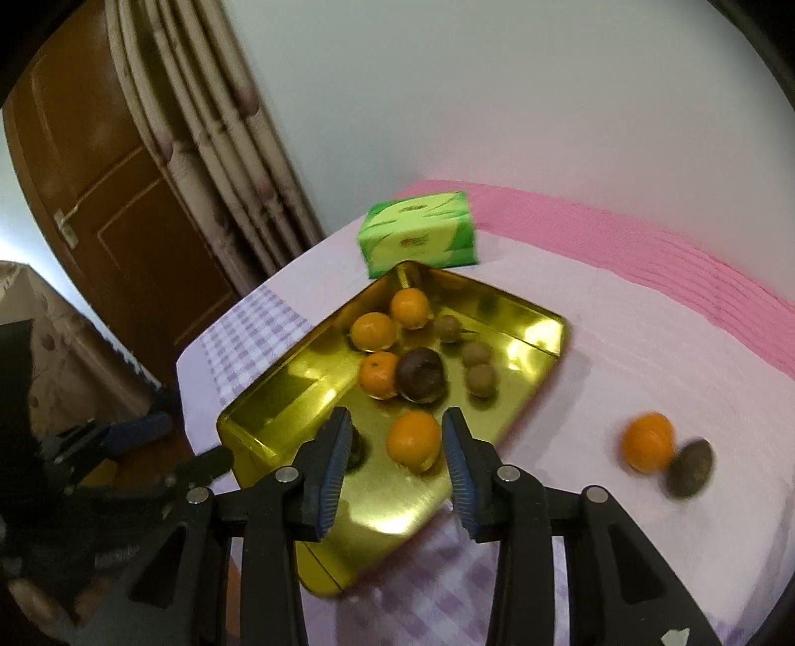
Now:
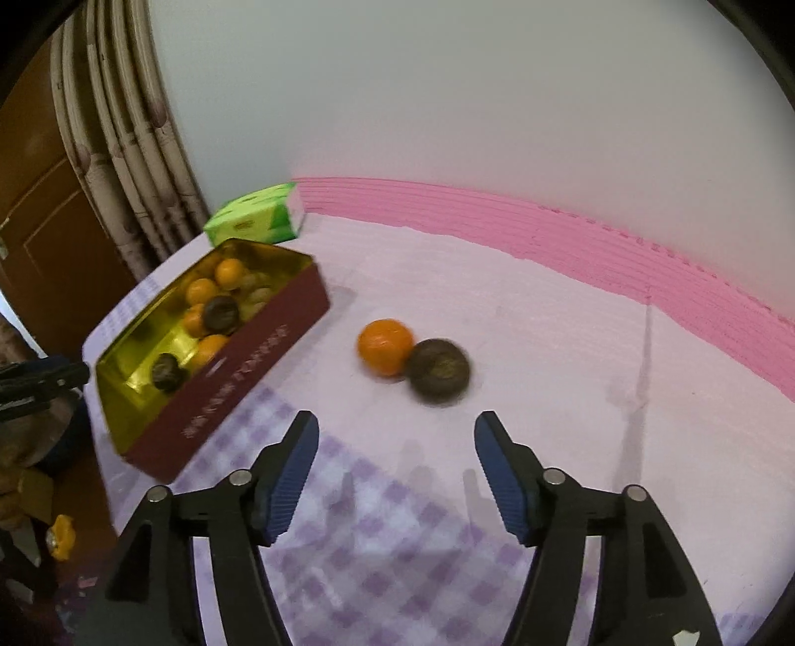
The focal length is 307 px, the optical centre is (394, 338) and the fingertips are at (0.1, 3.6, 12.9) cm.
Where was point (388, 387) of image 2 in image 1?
[641, 480]
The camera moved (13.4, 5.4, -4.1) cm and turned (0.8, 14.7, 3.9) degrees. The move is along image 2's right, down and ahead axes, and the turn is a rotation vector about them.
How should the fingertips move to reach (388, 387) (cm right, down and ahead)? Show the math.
In image 1: (641, 480)
Lens distortion: too large to triangulate
Estimated depth ~ 21.2 cm
Right of the camera = (x - centre x) * depth / focal length = (388 - 394) * 21.2 / 307 = -0.4 cm
Down from the camera = (y - centre y) * depth / focal length = (387 - 338) * 21.2 / 307 = 3.4 cm
Offset = (right, down, depth) - fingertips = (-0.4, 3.4, 21.2) - (0.1, 3.6, 12.9) = (-0.5, -0.2, 8.3) cm
Would the fingertips close on that exact spot? no
